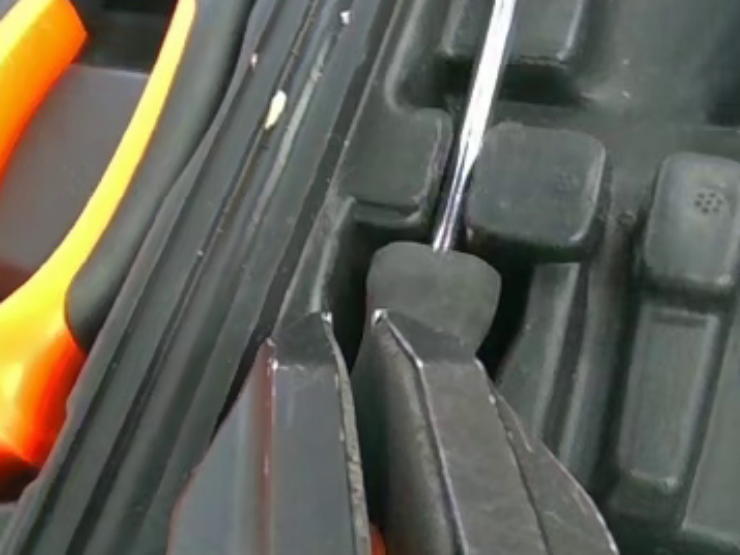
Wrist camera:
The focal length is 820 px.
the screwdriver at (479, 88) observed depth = 13.3 centimetres
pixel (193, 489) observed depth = 6.5 centimetres
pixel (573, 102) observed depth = 13.9 centimetres
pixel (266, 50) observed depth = 12.9 centimetres
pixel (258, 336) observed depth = 10.5 centimetres
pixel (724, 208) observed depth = 11.0 centimetres
